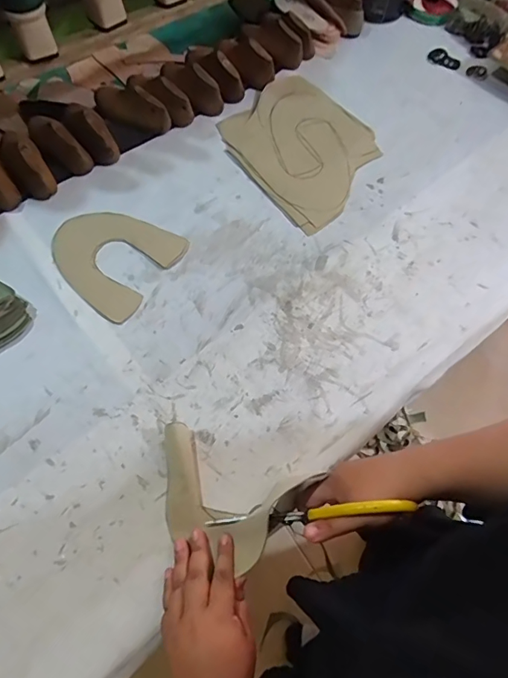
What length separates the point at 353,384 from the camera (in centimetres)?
56.7

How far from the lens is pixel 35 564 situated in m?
0.469

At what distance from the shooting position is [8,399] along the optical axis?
0.543 m

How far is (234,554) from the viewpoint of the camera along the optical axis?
1.513ft

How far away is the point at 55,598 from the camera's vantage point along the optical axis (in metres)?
0.457

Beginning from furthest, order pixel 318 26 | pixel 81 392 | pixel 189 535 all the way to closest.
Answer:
pixel 318 26, pixel 81 392, pixel 189 535

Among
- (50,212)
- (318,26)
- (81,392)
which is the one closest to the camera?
(81,392)

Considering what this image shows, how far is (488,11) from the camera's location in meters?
0.867

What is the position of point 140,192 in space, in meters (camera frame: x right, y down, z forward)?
(-0.170, -0.219, 0.675)

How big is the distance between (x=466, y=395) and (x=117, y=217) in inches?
45.29

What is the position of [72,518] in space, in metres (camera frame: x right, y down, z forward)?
(-0.196, 0.194, 0.491)

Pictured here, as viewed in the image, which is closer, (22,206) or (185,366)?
(185,366)

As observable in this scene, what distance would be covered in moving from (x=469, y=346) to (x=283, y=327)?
9.59 inches

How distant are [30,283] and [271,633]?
0.988 metres

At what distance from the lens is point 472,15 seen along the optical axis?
878 mm

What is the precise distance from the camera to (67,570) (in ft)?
1.538

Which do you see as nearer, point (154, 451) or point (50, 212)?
point (154, 451)

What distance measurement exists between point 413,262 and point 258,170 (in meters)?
0.275

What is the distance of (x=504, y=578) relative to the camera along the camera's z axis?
0.245 m

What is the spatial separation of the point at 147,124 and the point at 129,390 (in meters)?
0.441

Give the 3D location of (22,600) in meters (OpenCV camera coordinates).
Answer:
(-0.232, 0.261, 0.455)

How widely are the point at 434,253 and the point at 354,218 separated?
0.127 m

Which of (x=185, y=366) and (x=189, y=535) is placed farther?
(x=185, y=366)
